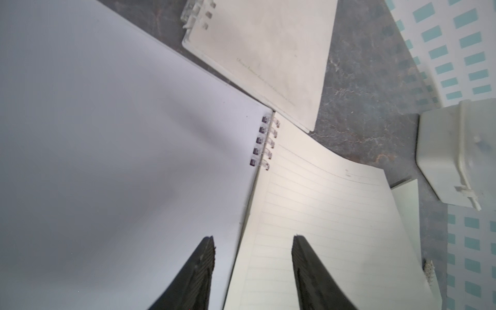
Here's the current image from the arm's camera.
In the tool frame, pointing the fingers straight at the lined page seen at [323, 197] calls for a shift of 8.6 cm right and 5.1 cm down.
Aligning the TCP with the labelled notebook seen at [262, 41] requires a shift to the right.
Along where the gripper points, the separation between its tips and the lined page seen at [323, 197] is 9.7 cm.
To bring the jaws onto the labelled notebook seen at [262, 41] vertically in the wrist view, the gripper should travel 10.0 cm up.
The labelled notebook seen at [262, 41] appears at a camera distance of 16.5 cm.
